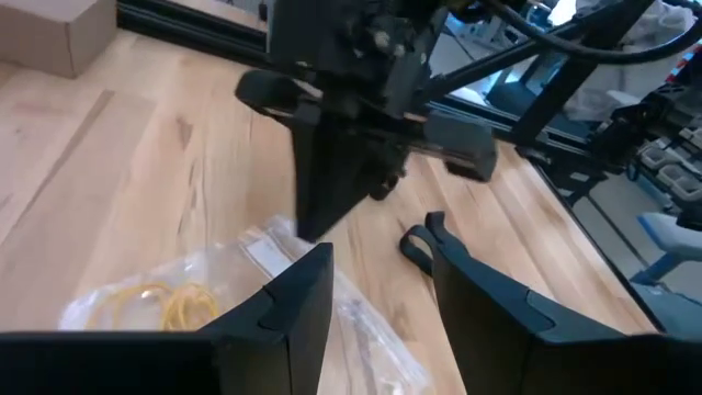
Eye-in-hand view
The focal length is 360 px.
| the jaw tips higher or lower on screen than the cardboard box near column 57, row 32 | Lower. |
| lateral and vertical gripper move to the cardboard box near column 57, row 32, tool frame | Left: 24.8 cm, up: 8.6 cm. |
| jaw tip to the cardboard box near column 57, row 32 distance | 33.8 cm. |
